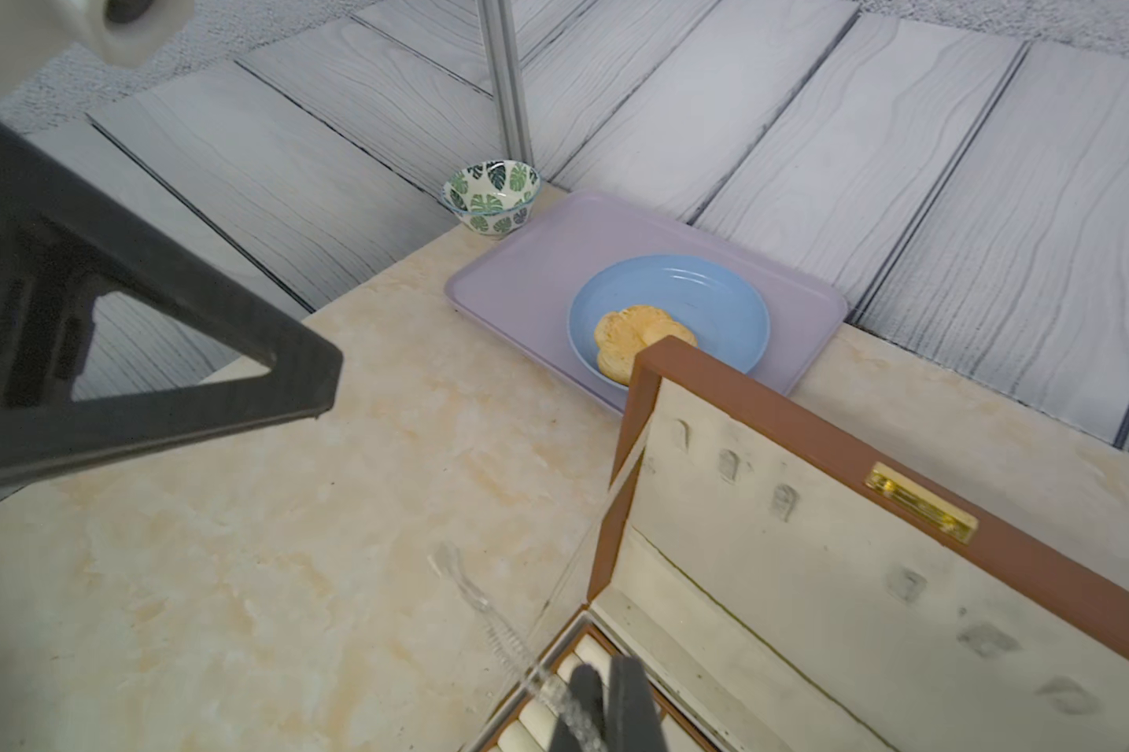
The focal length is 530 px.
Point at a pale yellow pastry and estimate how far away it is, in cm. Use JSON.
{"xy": [632, 329], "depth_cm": 48.8}
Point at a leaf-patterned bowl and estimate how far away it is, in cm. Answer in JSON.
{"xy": [490, 191], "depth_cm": 69.6}
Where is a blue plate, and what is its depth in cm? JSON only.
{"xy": [695, 289], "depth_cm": 55.8}
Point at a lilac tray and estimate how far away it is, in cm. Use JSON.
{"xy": [517, 289], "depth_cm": 58.2}
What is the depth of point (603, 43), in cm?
61.4
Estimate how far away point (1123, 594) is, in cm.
15.7
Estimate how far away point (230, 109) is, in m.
0.502
